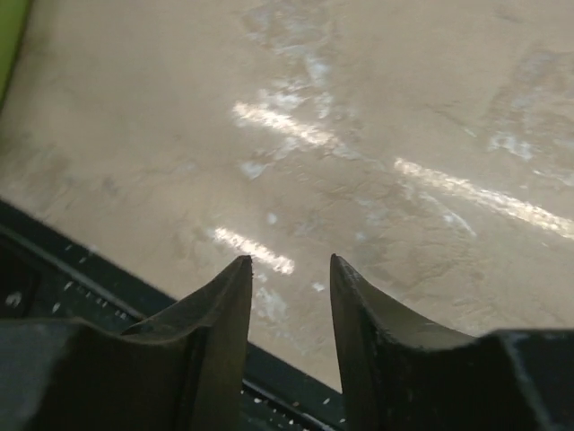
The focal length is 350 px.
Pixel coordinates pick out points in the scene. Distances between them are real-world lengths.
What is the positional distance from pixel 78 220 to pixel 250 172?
0.207m

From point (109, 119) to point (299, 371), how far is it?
310 millimetres

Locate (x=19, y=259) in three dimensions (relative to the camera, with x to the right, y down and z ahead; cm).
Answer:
(-31.1, 4.3, 39.4)

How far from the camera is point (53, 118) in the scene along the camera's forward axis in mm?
388

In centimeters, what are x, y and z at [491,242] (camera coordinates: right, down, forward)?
(14.2, 1.6, 25.2)

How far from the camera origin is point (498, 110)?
0.252 meters

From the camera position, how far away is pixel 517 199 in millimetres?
248

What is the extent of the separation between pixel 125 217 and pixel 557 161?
372mm

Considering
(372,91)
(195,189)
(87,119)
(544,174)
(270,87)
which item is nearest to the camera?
(544,174)

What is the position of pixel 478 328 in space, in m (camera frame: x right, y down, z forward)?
(0.134, 0.078, 0.254)

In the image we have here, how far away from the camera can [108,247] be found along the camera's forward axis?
14.23 inches

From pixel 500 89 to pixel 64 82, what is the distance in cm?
42.8

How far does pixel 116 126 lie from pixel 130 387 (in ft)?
1.222

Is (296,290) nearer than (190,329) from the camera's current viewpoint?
No

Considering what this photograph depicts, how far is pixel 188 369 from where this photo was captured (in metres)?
0.060

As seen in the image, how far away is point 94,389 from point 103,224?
370 millimetres

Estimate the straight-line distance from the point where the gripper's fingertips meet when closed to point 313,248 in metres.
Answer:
0.145

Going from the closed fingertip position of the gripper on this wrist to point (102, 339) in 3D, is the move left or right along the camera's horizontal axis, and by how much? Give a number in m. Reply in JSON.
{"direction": "left", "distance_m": 0.020}

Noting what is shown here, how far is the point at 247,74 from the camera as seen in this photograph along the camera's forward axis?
0.315 meters

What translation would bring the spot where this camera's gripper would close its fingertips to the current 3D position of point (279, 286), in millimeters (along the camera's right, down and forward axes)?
(-11, 38, 153)

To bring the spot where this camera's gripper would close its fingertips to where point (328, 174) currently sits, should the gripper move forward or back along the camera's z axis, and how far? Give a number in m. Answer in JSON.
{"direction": "forward", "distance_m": 0.141}

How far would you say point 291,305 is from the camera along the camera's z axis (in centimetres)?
29.9

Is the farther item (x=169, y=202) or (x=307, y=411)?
(x=169, y=202)

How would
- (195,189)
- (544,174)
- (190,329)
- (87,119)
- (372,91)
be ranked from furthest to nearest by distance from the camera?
(87,119) > (195,189) > (372,91) > (544,174) > (190,329)

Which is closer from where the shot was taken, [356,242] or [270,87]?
[356,242]

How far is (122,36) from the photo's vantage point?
0.360 m

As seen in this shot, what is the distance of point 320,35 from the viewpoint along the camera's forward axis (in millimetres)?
294
